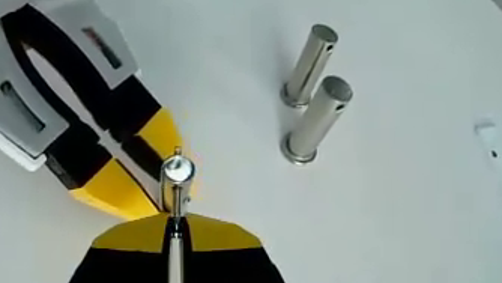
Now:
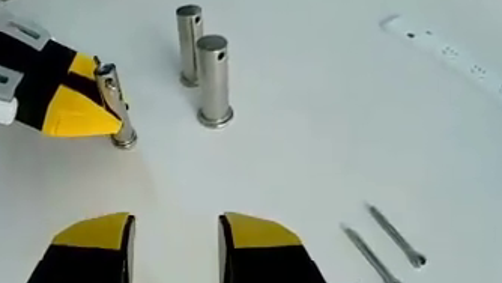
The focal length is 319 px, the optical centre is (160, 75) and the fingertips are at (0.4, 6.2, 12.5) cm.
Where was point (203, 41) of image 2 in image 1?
[330, 82]
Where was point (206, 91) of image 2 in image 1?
[305, 125]
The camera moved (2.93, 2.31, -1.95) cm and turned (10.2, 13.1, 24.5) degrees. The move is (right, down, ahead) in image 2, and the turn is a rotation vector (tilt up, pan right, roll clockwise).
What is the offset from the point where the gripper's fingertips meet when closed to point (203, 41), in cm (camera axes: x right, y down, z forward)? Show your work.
In image 1: (330, 82)
Lens distortion: too large to triangulate
Depth by eye: about 19.8 cm
Right of the camera = (x - centre x) * depth / focal length = (203 - 160) * 19.8 / 319 = 2.7 cm
Down from the camera = (y - centre y) * depth / focal length = (41 - 75) * 19.8 / 319 = -2.1 cm
From the fingertips = (right, down, depth) - fingertips = (2.7, -2.1, 19.8) - (0.4, 6.2, 12.5) = (2.3, -8.3, 7.3) cm
Between the fingers? no
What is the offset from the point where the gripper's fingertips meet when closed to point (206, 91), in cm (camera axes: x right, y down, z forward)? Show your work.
In image 1: (305, 125)
Lens distortion: too large to triangulate
Depth by eye: about 21.0 cm
Right of the camera = (x - centre x) * depth / focal length = (206 - 160) * 21.0 / 319 = 3.0 cm
Down from the camera = (y - centre y) * depth / focal length = (91 - 75) * 21.0 / 319 = 1.1 cm
From the fingertips = (right, down, depth) - fingertips = (3.0, 1.1, 21.0) - (0.4, 6.2, 12.5) = (2.6, -5.1, 8.5) cm
Between the fingers? no
